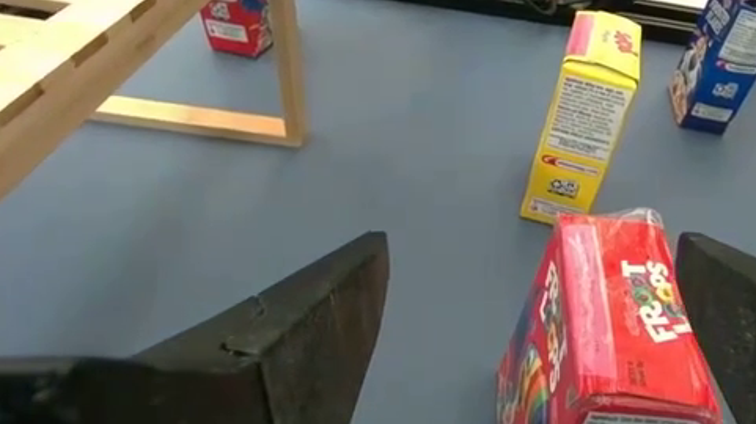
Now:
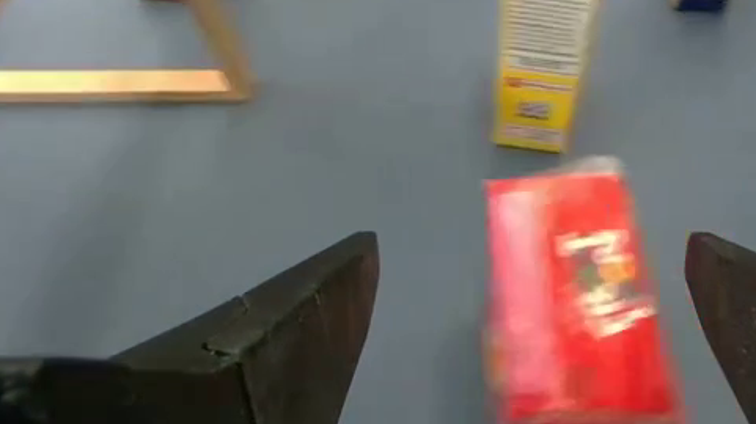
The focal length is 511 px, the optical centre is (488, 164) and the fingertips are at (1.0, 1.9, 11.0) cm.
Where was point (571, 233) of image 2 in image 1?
[626, 260]
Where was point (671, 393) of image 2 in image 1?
[710, 394]
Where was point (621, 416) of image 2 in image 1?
[670, 406]
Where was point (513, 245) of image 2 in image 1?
[579, 264]
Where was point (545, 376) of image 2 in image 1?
[609, 367]
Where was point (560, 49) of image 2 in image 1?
[596, 135]
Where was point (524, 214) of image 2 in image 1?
[588, 242]
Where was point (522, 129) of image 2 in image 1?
[548, 205]
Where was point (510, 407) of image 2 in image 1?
[575, 392]
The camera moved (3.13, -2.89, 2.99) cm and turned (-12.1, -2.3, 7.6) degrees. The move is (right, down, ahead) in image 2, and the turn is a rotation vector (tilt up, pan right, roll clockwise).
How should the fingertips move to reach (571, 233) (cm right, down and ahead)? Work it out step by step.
Match in image 1: (626, 260)
Lens distortion: small
With the camera's turn undone = (626, 260) rotated by (12.1, 2.3, -7.6) degrees = (651, 131)
Parallax in y = 131 - 233 = -102 px
Pixels from centre = 131 - 164 = -33 px
Depth = (focal length * move down - pixels from centre * move ahead) / parallax = (511 * (-2.89) - (-33) * 2.99) / (-102) = (-1476.79 - (-98.67)) / (-102) = -1378.12 / (-102) = 13.5 cm
Right of the camera = (x - centre x) * depth / focal length = (571 - 488) * 13.5 / 511 = 2.2 cm
Down from the camera = (y - centre y) * depth / focal length = (233 - 164) * 13.5 / 511 = 1.8 cm
Offset = (right, down, depth) - fingertips = (2.2, 1.8, 13.5) - (1.0, 1.9, 11.0) = (1.2, -0.1, 2.5) cm
Between the fingers? no
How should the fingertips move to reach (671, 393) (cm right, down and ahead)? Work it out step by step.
Match in image 1: (710, 394)
Lens distortion: small
With the camera's turn undone = (710, 394) rotated by (12.1, 2.3, -7.6) degrees = (740, 247)
Parallax in y = 247 - 393 = -146 px
Pixels from centre = 247 - 164 = 83 px
Depth = (focal length * move down - pixels from centre * move ahead) / parallax = (511 * (-2.89) - 83 * 2.99) / (-146) = (-1476.79 - 248.17) / (-146) = -1724.96 / (-146) = 11.8 cm
Right of the camera = (x - centre x) * depth / focal length = (671 - 488) * 11.8 / 511 = 4.2 cm
Down from the camera = (y - centre y) * depth / focal length = (393 - 164) * 11.8 / 511 = 5.3 cm
Offset = (right, down, depth) - fingertips = (4.2, 5.3, 11.8) - (1.0, 1.9, 11.0) = (3.2, 3.4, 0.8) cm
Between the fingers? no
